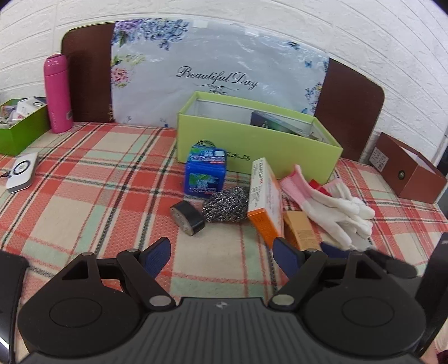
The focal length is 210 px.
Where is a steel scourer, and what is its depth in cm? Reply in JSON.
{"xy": [226, 203], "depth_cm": 25.3}
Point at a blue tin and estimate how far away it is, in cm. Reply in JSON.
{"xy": [205, 170], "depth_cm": 26.7}
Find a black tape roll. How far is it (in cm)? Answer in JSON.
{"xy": [189, 218], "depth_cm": 23.5}
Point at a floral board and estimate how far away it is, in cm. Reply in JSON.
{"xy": [219, 70], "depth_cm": 38.5}
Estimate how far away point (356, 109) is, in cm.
42.9
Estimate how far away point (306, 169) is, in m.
0.336
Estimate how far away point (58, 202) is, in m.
0.233
